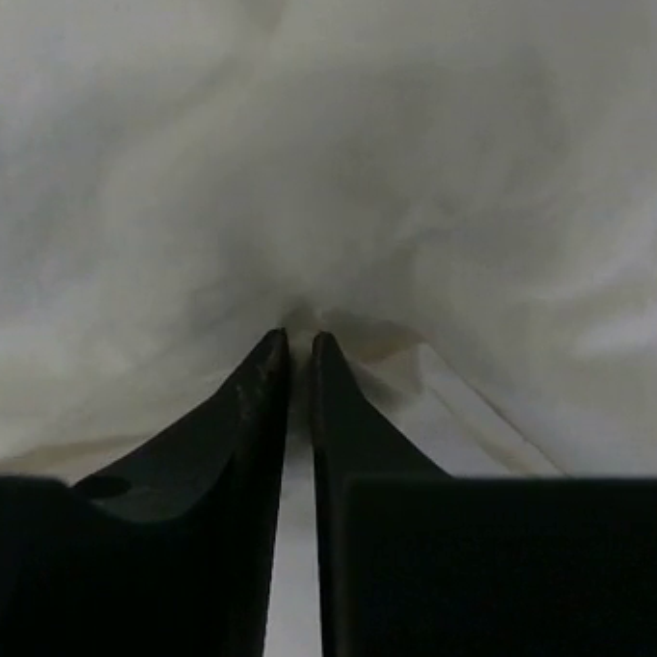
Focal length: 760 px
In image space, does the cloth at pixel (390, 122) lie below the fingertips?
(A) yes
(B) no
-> B
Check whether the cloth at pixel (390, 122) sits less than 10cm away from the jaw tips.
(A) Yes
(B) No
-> A
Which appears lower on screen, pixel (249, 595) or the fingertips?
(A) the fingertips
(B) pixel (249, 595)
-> B
